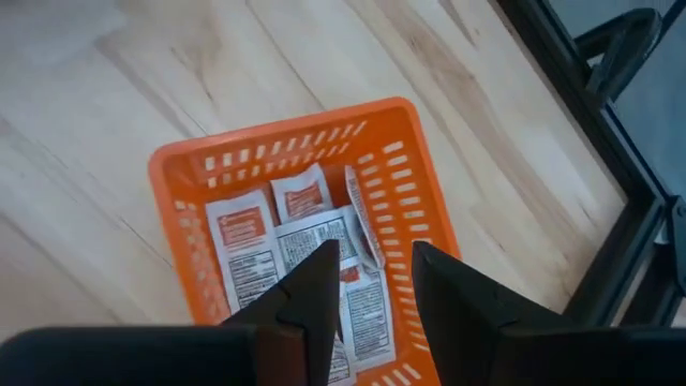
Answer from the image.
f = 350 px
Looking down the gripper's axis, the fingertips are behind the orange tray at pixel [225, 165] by 4 centimeters.
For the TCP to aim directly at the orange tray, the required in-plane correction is 6 centimeters to the left and 2 centimeters up.
